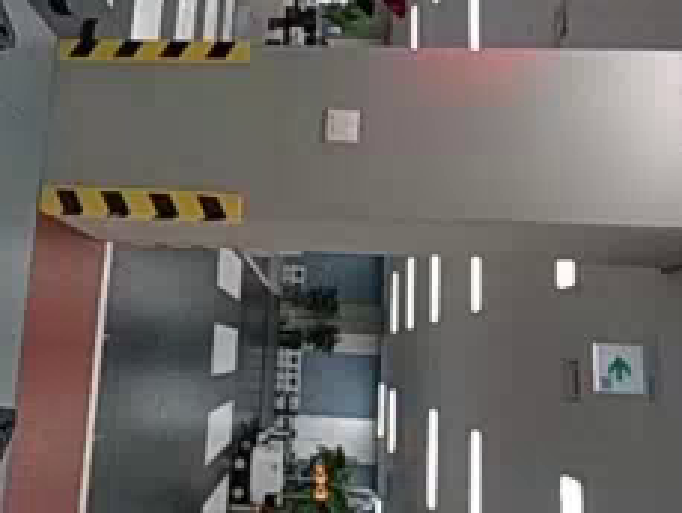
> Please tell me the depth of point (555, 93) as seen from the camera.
8 feet
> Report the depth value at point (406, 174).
8 feet
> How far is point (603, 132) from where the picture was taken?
8 feet
